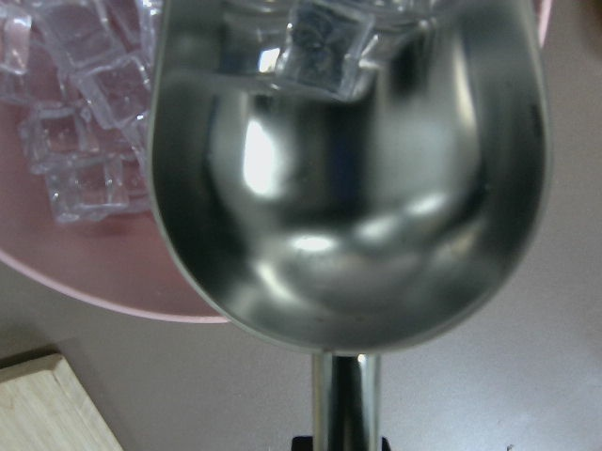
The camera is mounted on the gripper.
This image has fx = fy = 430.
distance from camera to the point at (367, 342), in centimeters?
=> Approximately 10.4 centimeters.
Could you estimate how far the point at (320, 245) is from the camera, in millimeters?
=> Looks like 124 millimeters.
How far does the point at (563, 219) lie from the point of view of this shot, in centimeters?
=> About 27.7 centimeters from the camera.
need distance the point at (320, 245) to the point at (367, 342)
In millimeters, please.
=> Just about 32 millimeters.
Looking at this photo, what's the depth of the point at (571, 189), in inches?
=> I'd say 10.6 inches.
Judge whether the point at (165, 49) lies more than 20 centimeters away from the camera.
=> No
